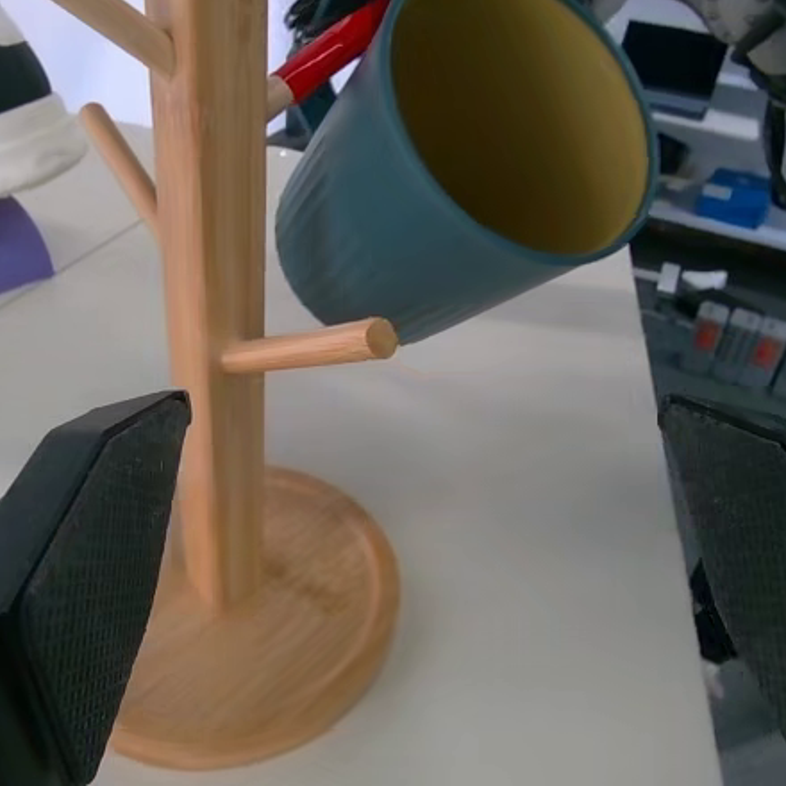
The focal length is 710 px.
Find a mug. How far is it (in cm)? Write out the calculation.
Position in the image: (413, 227)
Endpoints: (326, 118), (653, 187)
Size in the image = √((653 − 326)² + (187 − 118)²) = 334 px
Actual size ≈ 9.0 cm
Depth = focal length × actual size / size in the image = 710 × 9.0 / 334 = 19.1 cm
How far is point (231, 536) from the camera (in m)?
0.230
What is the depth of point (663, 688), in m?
0.245
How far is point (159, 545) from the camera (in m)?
0.089
